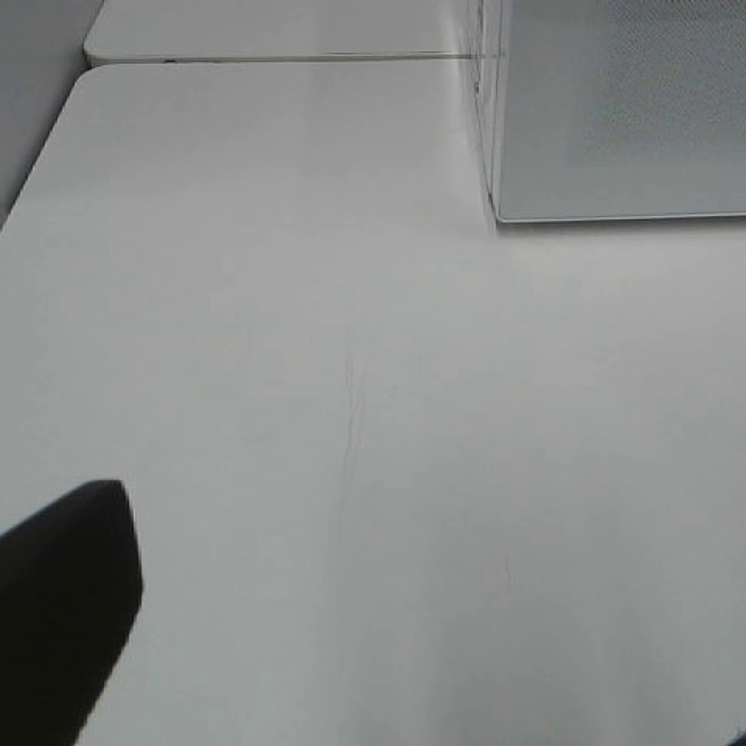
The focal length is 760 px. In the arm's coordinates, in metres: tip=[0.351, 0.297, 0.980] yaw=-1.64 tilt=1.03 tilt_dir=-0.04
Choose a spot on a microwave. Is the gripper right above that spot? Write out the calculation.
Microwave: pixel (622, 108)
Going straight down, the gripper lands: below the image
Offset right in the image ≈ 0.102 m
Offset up in the image ≈ 0.366 m
Image right, in the arm's axes = (cos(yaw), sin(yaw)) = (cos(-1.64), sin(-1.64)) = (-0.069, -0.998)
Image up, in the arm's axes = (-sin(yaw), cos(yaw)) = (0.998, -0.069)
Move = offset right · image right + offset up · image up = 0.102 · (-0.069, -0.998) + 0.366 · (0.998, -0.069) = (0.358, -0.127) m
Goal = tip + move = (0.351, 0.297) + (0.358, -0.127) = (0.709, 0.170) m
Length of the move = √(0.358² + (-0.127)²) = 0.380 m
Lined up (within 0.02 m)? 0.380 ≥ 0.02, so no
